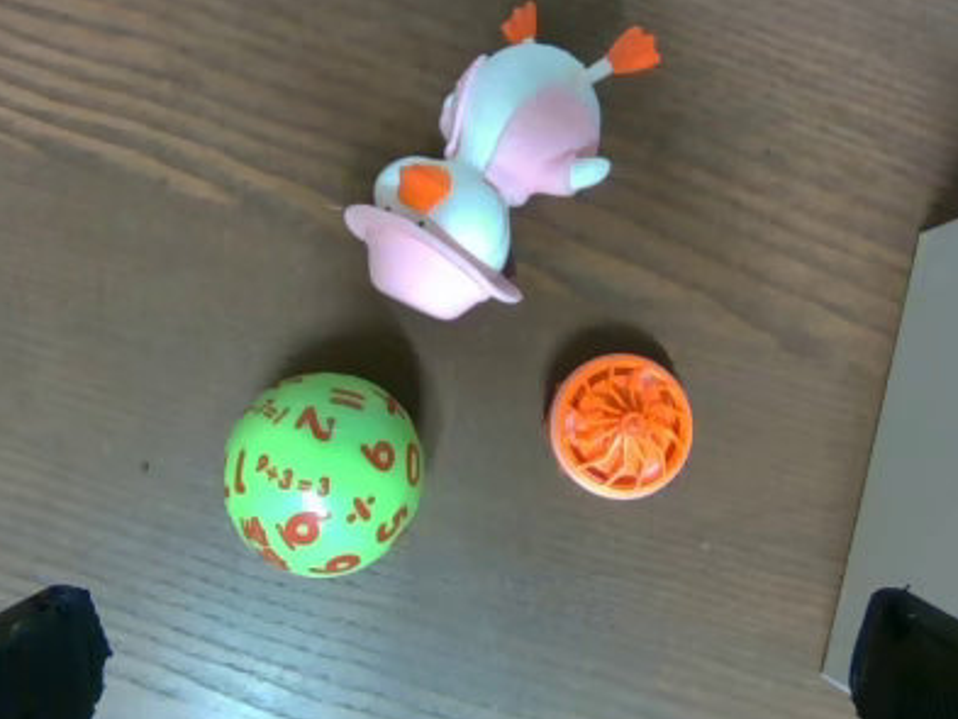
Tracing a straight line with your finger from the green numbered ball toward the pink duck toy, do you move left or right? -> Right.
After a left-right mirror of this image, would the green numbered ball sit in the left or right half? -> Right.
A graduated filter darkens the photo progressively toward its bottom edge. Which of the pink duck toy or the green numbered ball gets darkened more? -> The green numbered ball.
